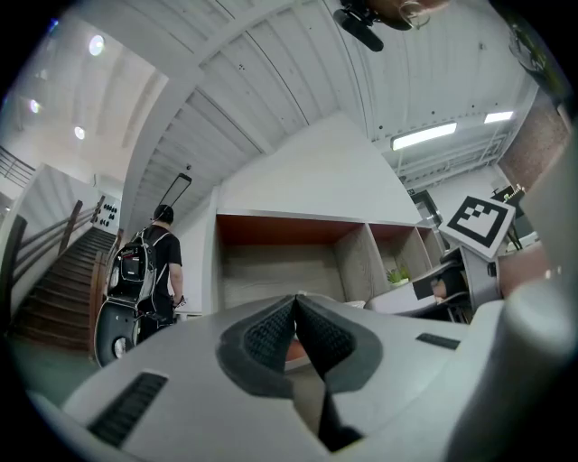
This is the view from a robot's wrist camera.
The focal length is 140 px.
What's the camera's distance to pixel <199, 129>?

Estimated at 1204 mm.

Which would the camera see as farther away: pixel <358, 149> or pixel <304, 276>?

Pixel <358, 149>, by depth.

So how far away from us is pixel <172, 202> in this picture?

I'd estimate 1658 mm.

I want the depth gap: how far behind pixel <405, 242> is pixel <399, 189>?

About 294 mm.

depth of pixel <362, 162>

Estimated at 920 mm.

